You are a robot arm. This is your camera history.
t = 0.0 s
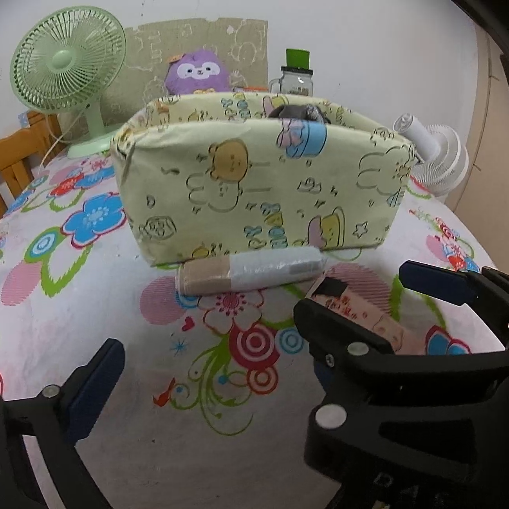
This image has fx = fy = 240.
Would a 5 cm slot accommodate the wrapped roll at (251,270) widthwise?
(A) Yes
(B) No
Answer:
(A)
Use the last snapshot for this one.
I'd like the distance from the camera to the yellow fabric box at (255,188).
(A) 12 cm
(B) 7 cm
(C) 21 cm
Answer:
(A)
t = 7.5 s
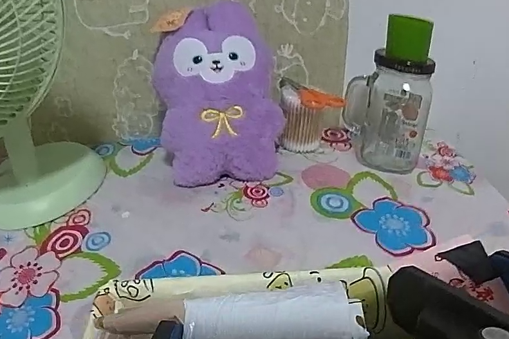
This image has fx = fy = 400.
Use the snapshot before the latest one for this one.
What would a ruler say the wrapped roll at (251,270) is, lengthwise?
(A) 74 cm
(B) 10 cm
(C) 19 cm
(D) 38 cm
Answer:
(B)
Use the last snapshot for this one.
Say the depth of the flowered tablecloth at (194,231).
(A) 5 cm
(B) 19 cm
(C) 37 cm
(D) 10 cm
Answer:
(C)
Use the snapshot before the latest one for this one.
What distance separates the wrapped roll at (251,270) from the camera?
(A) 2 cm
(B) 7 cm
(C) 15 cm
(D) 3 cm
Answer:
(C)
